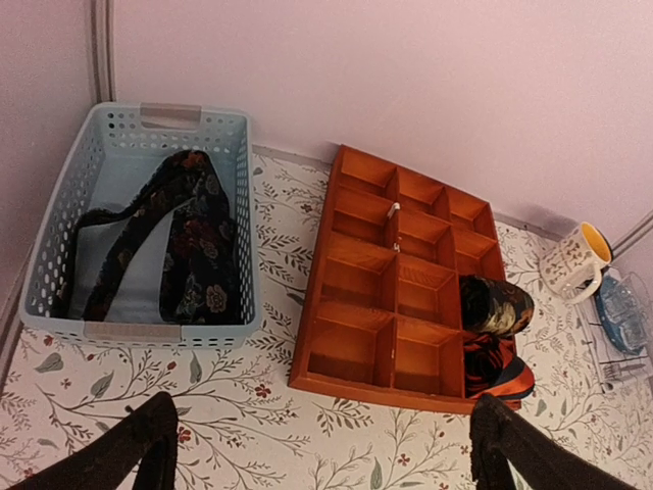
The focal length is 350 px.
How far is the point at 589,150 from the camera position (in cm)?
49.4

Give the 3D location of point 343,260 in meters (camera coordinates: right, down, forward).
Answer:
(0.025, 0.025, 0.425)

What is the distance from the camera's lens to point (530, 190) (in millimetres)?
582

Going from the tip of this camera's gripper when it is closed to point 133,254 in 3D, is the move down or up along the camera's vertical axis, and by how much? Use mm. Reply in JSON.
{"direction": "up", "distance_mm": 36}

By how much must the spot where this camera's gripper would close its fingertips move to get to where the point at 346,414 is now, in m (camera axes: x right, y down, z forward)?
(0.023, 0.127, 0.231)

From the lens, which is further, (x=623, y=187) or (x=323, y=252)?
(x=623, y=187)

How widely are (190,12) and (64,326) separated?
0.39 metres

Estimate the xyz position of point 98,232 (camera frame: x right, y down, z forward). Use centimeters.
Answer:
(-26.1, -0.9, 34.7)

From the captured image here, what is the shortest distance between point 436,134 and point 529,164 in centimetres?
19.6

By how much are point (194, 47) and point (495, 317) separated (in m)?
0.50

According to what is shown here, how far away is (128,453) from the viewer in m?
0.06

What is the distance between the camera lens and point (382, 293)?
41.0 cm

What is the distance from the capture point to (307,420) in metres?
0.31

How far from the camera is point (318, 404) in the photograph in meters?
0.32

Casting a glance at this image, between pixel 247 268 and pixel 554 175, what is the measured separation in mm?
573

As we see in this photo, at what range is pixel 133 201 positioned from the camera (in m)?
0.36

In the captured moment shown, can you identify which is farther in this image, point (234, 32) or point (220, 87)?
point (220, 87)

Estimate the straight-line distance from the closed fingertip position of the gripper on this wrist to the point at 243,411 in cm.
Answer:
24.5

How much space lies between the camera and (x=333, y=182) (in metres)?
0.45

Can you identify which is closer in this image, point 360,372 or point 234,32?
point 360,372

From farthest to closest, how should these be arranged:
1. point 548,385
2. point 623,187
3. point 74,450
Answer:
point 623,187 → point 548,385 → point 74,450

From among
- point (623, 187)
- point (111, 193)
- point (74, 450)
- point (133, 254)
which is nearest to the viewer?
point (74, 450)

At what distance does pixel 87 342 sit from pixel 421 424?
36.0cm

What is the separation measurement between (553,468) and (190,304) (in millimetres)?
275

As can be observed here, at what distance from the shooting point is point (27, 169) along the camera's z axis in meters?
0.31

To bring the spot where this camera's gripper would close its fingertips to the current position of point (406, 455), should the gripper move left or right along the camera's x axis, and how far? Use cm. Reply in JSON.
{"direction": "right", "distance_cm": 8.8}

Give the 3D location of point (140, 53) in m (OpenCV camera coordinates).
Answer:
(-0.258, -0.264, 0.397)
